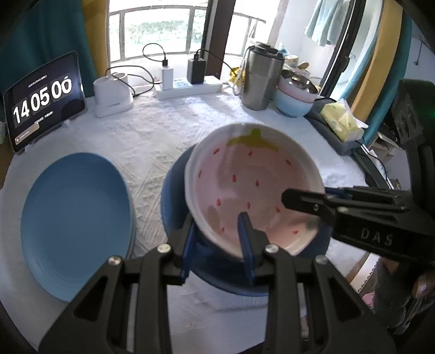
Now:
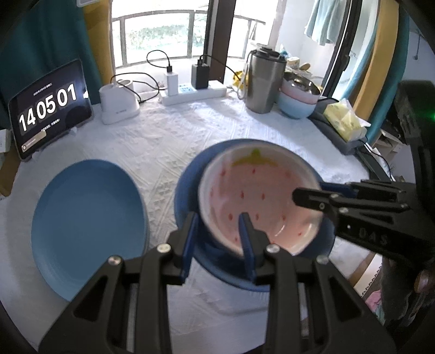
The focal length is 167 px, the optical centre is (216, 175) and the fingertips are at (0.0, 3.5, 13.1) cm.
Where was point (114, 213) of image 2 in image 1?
[102, 209]
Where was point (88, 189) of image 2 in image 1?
[78, 183]
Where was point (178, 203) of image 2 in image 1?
[166, 199]
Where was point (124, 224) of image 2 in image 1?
[111, 220]
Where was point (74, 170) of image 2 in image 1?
[64, 163]
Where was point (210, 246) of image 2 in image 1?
[200, 246]
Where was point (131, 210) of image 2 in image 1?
[119, 205]
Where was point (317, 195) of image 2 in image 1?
[310, 196]
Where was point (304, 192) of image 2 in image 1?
[296, 193]
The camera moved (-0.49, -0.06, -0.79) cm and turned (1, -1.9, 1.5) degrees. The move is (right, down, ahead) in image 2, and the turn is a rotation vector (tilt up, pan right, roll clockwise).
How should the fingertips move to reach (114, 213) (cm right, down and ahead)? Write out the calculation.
In image 1: (102, 209)
Lens distortion: too large to triangulate
Estimated depth ≈ 18.4 cm
Right of the camera ≈ -13.3 cm
Down from the camera ≈ 5.0 cm
Offset = (right, down, depth) - fingertips = (-13.3, 5.0, 18.4) - (0.0, 3.5, 13.1) = (-13.3, 1.5, 5.3) cm
Between the fingers? no
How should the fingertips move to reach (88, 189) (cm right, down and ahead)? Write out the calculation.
In image 1: (78, 183)
Lens distortion: too large to triangulate
Estimated depth ≈ 19.1 cm
Right of the camera ≈ -18.7 cm
Down from the camera ≈ 2.1 cm
Offset = (right, down, depth) - fingertips = (-18.7, 2.1, 19.1) - (0.0, 3.5, 13.1) = (-18.7, -1.4, 6.0) cm
Between the fingers? no
